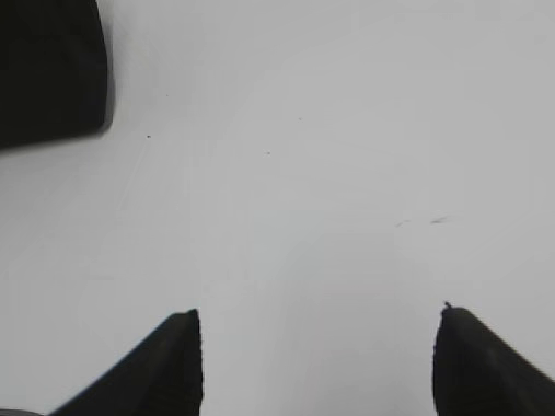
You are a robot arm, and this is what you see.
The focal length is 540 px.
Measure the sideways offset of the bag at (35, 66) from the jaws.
left: 19.2 cm
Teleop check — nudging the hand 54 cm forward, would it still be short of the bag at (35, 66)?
no
